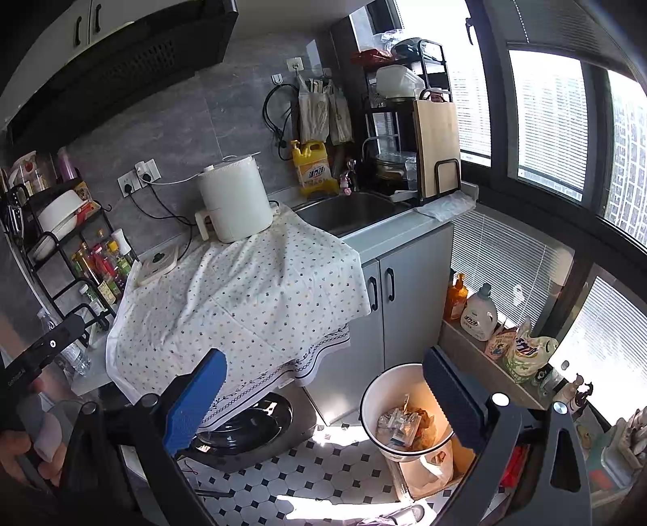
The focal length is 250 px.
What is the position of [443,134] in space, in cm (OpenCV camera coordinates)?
(36.5, -43.3, 59.7)

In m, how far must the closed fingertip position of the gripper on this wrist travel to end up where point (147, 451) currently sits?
0.10

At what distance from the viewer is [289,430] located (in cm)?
92.0

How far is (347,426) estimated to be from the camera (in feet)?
3.55

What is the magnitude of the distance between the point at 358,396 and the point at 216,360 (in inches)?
42.49

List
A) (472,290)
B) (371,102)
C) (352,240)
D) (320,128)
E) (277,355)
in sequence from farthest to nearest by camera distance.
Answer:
1. (472,290)
2. (320,128)
3. (371,102)
4. (352,240)
5. (277,355)

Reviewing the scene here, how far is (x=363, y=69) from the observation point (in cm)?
70.1

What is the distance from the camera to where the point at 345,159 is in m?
1.02

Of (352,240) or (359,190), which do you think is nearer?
(352,240)

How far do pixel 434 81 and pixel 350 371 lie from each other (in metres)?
1.05

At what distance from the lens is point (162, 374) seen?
47.2 cm

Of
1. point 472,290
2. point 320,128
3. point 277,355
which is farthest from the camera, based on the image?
point 472,290

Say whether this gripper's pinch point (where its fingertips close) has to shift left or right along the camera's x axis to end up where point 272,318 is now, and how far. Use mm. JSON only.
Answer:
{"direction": "left", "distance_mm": 116}

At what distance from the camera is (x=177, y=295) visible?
0.61 meters

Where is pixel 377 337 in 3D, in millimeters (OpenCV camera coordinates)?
(188, 211, 836)

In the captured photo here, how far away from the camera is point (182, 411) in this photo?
0.07 metres

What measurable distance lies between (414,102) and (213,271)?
745 mm

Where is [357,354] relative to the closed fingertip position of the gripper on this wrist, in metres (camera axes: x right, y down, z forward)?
(0.119, 0.234, 0.707)

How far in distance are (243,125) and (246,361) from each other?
2.786ft

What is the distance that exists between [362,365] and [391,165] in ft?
2.40

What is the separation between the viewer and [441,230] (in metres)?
0.72

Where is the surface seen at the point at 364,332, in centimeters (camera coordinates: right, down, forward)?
(13.5, 18.1, 78.7)

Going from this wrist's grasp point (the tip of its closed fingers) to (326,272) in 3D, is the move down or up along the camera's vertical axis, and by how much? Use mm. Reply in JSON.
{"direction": "up", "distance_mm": 47}

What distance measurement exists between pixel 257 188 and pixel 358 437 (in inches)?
46.02

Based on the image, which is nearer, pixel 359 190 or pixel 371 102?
pixel 371 102

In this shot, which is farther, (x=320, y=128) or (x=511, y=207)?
(x=320, y=128)

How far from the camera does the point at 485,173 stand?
0.66m
